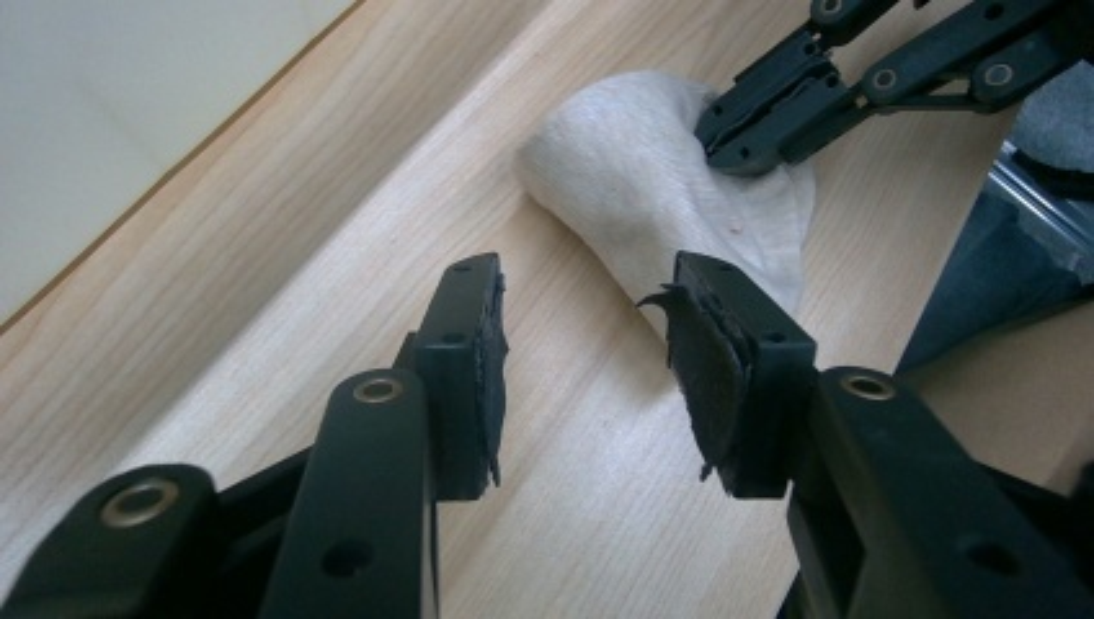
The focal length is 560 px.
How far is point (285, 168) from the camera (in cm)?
16.3
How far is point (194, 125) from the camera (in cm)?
14.7
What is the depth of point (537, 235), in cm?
17.3
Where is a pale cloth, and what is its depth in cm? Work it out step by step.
Location: (612, 168)
Edges: (561, 107), (799, 296)
Span in the image = sqrt((799 - 561)^2 + (296 - 107)^2) = 304 px
Physical span ≈ 8.8 cm
Distance from the camera = focal length * physical span / span in the image = 560 * 8.8 / 304 = 16.2 cm
